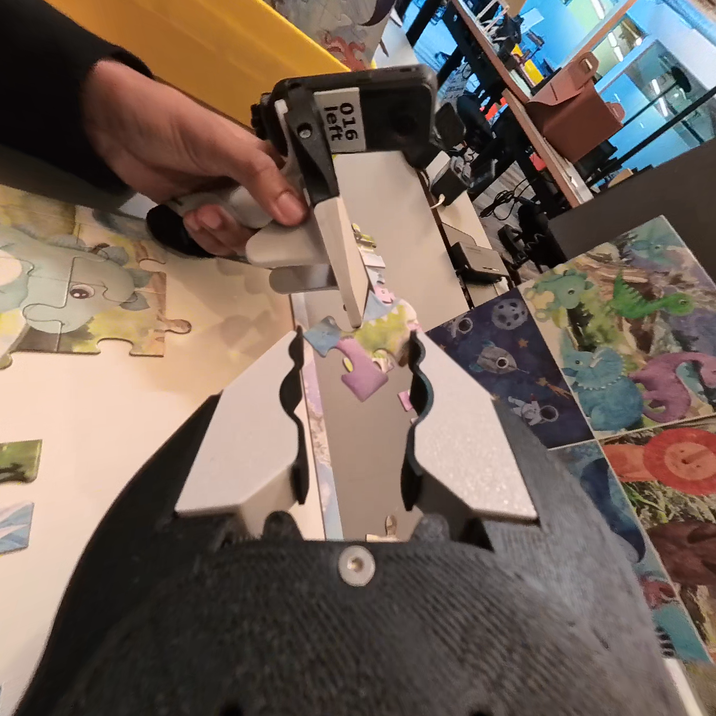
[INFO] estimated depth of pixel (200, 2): 23.5 centimeters
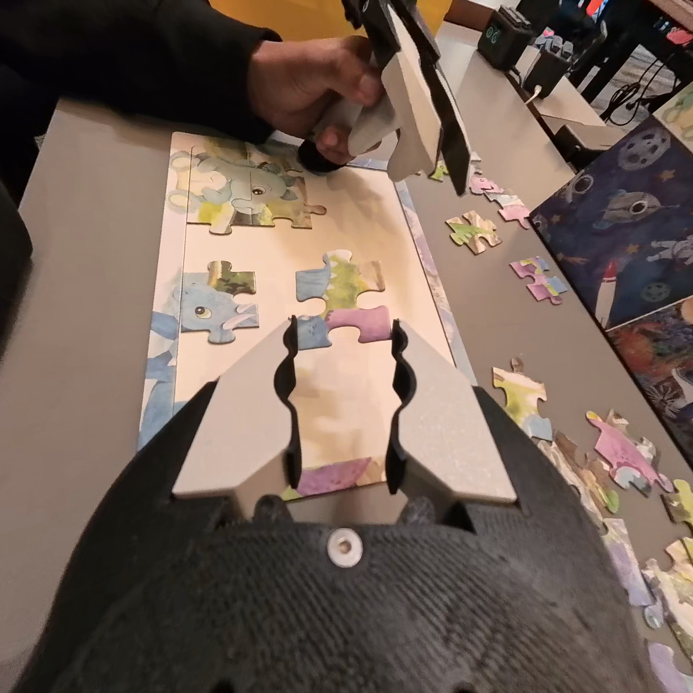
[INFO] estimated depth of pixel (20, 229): 17.2 centimeters
